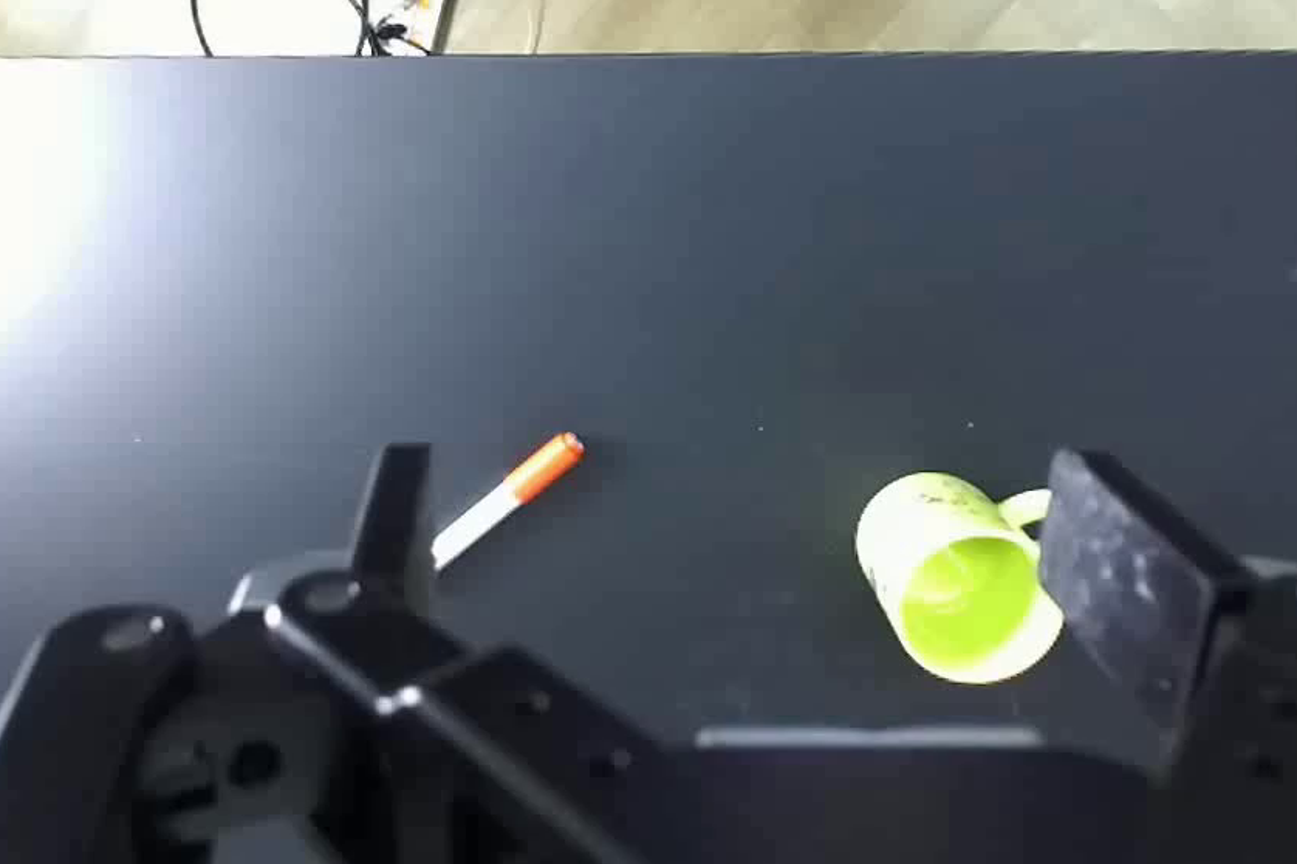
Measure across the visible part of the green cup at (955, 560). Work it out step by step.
True span ≈ 11.7 cm
Edges: (943, 473), (973, 685)
Span in pixels = sqrt((973 - 943)^2 + (685 - 473)^2) = 214 px
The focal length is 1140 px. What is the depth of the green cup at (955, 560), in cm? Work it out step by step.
Distance = focal length * true span / span in pixels = 1140 * 11.7 / 214 = 62.3 cm
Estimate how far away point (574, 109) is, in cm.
63.2
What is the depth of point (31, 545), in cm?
71.2
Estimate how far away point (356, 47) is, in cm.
150.9
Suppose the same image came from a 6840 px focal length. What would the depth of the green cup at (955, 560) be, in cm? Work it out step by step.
Distance = focal length * true span / span in pixels = 6840 * 11.7 / 214 = 374.0 cm
